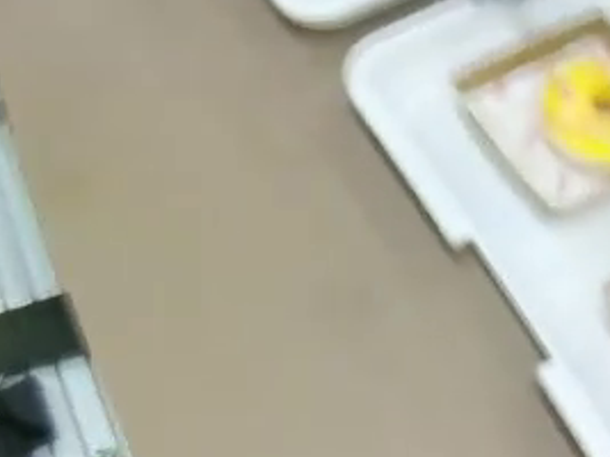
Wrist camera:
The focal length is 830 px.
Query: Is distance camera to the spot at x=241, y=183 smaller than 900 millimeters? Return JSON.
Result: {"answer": true}
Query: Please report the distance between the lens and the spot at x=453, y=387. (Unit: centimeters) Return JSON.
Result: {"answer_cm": 52.2}
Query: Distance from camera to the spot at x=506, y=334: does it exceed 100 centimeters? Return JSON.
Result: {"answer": false}
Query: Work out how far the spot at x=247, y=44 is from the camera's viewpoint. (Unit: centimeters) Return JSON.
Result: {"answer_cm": 67.5}
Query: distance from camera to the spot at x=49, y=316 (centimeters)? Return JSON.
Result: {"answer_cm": 72.9}
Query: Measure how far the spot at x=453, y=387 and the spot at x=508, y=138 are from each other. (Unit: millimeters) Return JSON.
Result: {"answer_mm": 189}
